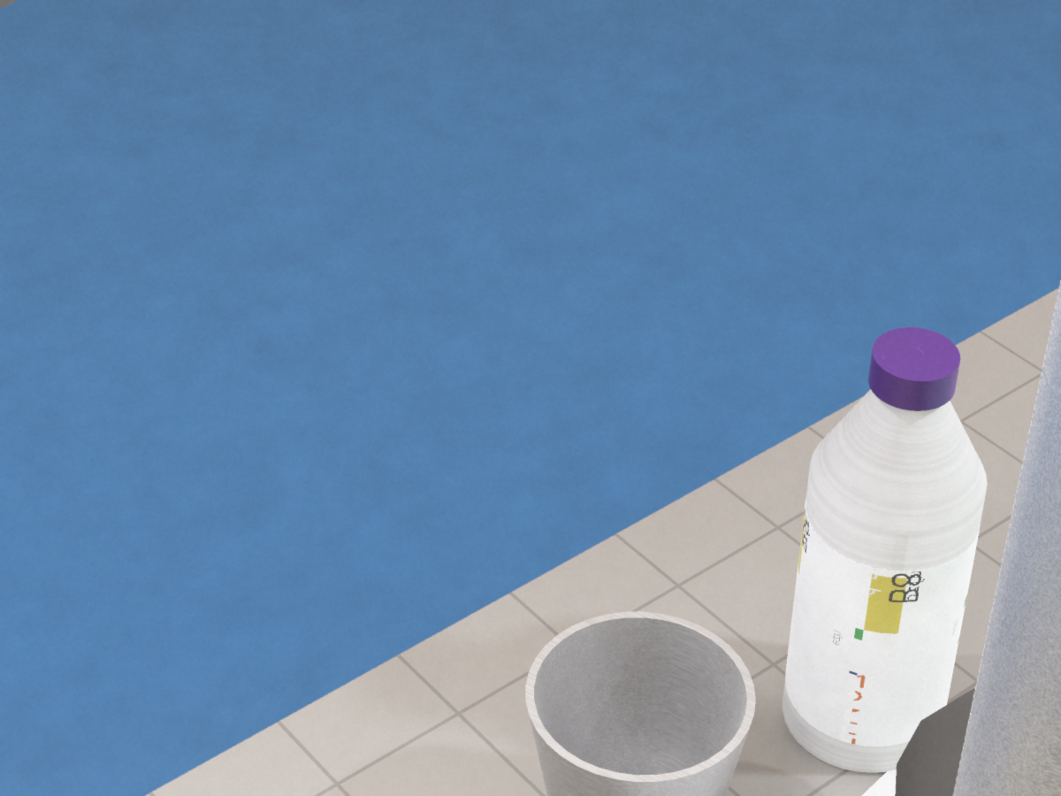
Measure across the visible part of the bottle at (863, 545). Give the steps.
Physical span ≈ 6.1 cm
Endpoints: (802, 535), (971, 563)
Span in pixels = sqrt((971 - 802)^2 + (563 - 535)^2) = 171 px
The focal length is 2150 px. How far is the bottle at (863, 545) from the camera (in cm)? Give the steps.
Distance from the camera = focal length * physical span / span in pixels = 2150 * 6.1 / 171 = 76.7 cm
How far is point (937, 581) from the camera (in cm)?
76.2
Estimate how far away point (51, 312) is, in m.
2.079
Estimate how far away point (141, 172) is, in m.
2.270
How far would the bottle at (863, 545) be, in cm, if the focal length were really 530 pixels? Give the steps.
Distance from the camera = focal length * physical span / span in pixels = 530 * 6.1 / 171 = 18.9 cm
